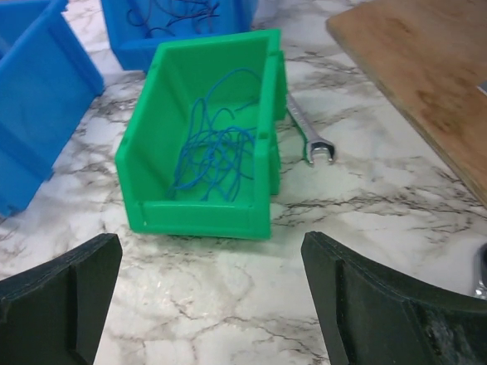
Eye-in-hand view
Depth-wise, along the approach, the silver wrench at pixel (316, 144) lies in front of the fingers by 0.15 metres.
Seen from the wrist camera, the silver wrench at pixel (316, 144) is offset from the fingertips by 0.09 metres right.
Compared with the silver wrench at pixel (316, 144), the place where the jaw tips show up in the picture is lower.
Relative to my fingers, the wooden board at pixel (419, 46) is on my right.
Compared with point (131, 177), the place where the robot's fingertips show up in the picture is lower.
